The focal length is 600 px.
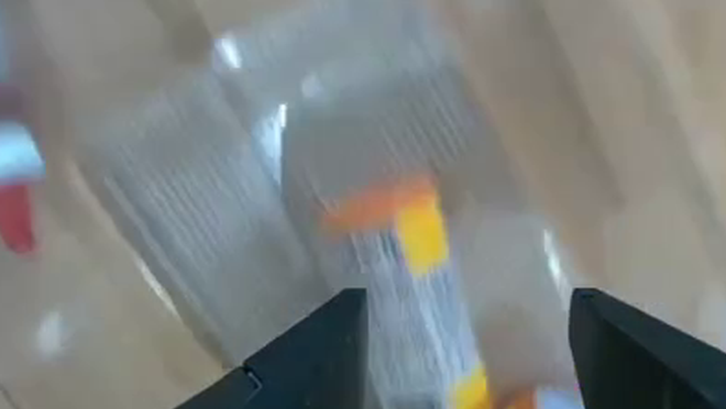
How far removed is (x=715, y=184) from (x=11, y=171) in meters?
0.232

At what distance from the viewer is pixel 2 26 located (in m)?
0.195

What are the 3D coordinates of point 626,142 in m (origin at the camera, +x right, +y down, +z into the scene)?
(0.087, -0.021, 0.188)

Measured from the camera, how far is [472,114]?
0.191 meters

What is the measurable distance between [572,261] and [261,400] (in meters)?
0.155

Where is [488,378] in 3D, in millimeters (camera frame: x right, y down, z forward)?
(45, 63, 209)

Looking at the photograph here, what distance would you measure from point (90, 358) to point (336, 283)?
91 millimetres

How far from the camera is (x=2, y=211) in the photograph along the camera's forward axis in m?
0.208

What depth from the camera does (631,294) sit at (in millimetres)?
199

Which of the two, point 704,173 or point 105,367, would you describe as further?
point 105,367

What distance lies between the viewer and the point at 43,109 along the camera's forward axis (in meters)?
0.200

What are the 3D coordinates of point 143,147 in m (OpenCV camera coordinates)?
(-0.070, -0.018, 0.200)

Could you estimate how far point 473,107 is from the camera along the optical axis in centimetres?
19.0

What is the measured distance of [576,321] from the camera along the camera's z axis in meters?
0.100

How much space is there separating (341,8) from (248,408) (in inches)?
5.80

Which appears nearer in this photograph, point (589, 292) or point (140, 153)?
point (589, 292)

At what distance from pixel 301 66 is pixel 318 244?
0.058m

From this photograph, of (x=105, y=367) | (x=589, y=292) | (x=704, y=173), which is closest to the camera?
(x=589, y=292)

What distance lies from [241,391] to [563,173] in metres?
0.150

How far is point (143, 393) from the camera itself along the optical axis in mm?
218

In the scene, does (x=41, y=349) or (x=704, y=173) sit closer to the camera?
(x=704, y=173)

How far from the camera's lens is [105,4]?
7.55 inches

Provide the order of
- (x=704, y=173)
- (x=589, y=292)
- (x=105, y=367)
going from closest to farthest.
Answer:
(x=589, y=292), (x=704, y=173), (x=105, y=367)
